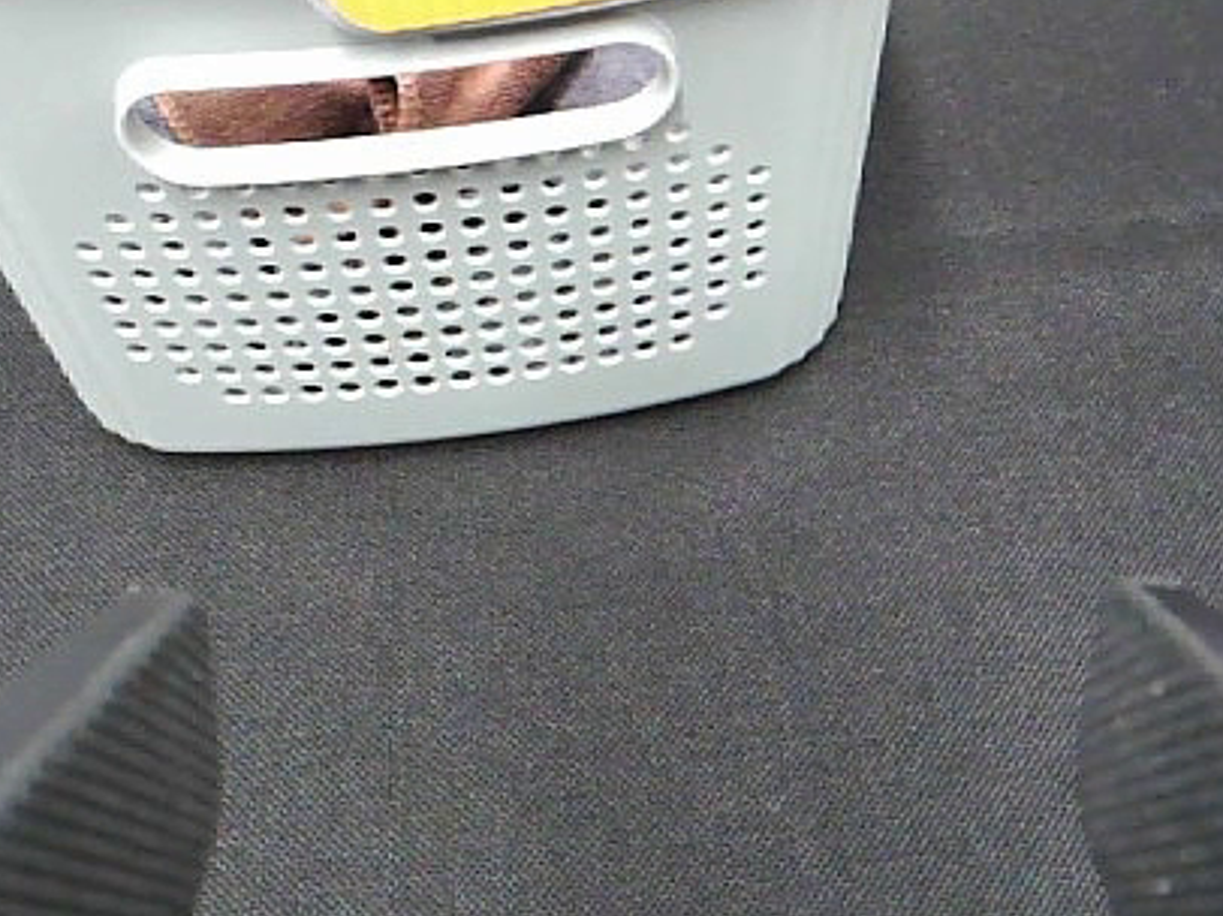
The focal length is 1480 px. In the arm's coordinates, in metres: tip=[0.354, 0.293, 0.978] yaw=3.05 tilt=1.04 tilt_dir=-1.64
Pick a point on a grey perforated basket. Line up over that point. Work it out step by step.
Grey perforated basket: pixel (438, 248)
Spot straight below the gripper: below the image
Offset right in the image: about -0.055 m
Offset up in the image: about 0.190 m
Image right, in the arm's axes = (cos(yaw), sin(yaw)) = (cos(3.05), sin(3.05)) = (-0.996, 0.091)
Image up, in the arm's axes = (-sin(yaw), cos(yaw)) = (-0.091, -0.996)
Move = offset right * image right + offset up * image up = -0.055 * (-0.996, 0.091) + 0.190 * (-0.091, -0.996) = (0.037, -0.194) m
Goal = tip + move = (0.354, 0.293) + (0.037, -0.194) = (0.391, 0.099) m
Distance to move = sqrt(0.037^2 + (-0.194)^2) = 0.197 m
Lined up before moving (within 0.02 m)? 0.197 >= 0.02, so no
